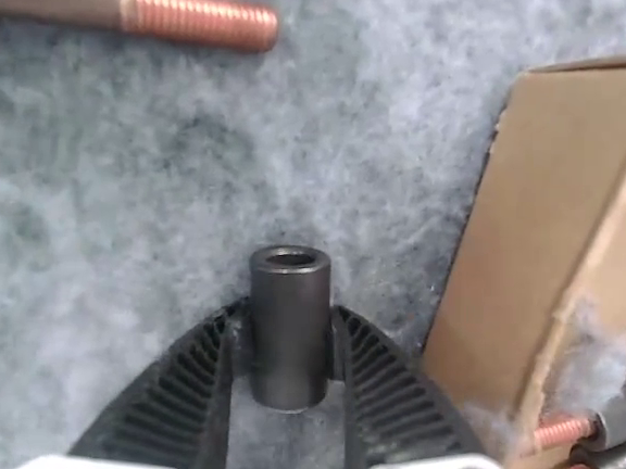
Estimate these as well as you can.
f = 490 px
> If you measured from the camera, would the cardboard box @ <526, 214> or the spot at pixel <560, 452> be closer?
the cardboard box @ <526, 214>
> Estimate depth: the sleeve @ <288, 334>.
10.1 centimetres
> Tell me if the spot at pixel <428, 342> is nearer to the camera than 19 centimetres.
yes
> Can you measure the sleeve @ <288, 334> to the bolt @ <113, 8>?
6.9 centimetres
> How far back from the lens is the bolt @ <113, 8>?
8.5 centimetres
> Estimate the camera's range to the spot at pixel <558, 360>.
14.1 centimetres
